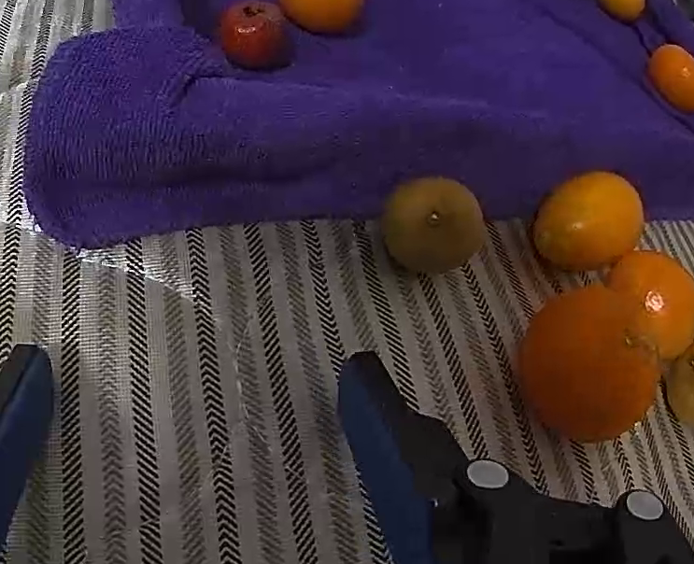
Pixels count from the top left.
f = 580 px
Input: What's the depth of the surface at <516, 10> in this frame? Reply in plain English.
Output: The photo places the surface at <516, 10> at a depth of 10.8 inches.
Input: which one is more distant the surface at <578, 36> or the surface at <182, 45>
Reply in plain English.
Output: Checking the surface at <578, 36> against the surface at <182, 45>, the farther from the camera turns out to be the surface at <578, 36>.
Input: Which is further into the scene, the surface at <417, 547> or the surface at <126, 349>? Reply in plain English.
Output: Depth comparison of the surface at <417, 547> and the surface at <126, 349>: the farther is the surface at <126, 349>.
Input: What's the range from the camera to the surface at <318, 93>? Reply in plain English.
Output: Along the camera's viewing axis, the surface at <318, 93> is 5.1 inches out.
